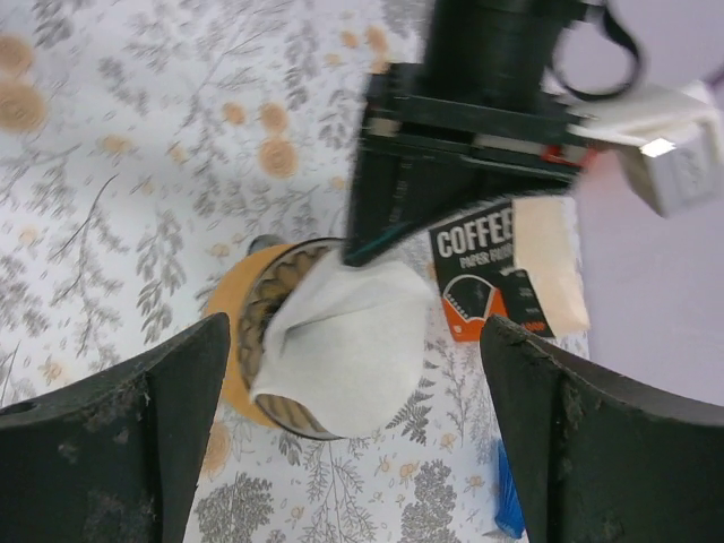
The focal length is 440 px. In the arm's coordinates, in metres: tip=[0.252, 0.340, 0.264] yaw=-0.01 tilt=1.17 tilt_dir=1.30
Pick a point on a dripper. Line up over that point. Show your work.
Dripper: pixel (243, 328)
Going straight down, the gripper lands at: (253, 341)
Offset right in the image ~ -0.004 m
Offset up in the image ~ 0.007 m
Image right, in the arm's axes = (cos(yaw), sin(yaw)) = (cos(-0.01), sin(-0.01)) = (1.000, -0.010)
Image up, in the arm's axes = (-sin(yaw), cos(yaw)) = (0.010, 1.000)
Move = offset right * image right + offset up * image up = -0.004 * (1.000, -0.010) + 0.007 * (0.010, 1.000) = (-0.004, 0.007) m
Target = tip + move = (0.252, 0.340) + (-0.004, 0.007) = (0.248, 0.347) m
Distance to move = sqrt((-0.004)**2 + 0.007**2) = 0.008 m
Lined up to begin with (within 0.02 m)? 0.008 < 0.02, so yes
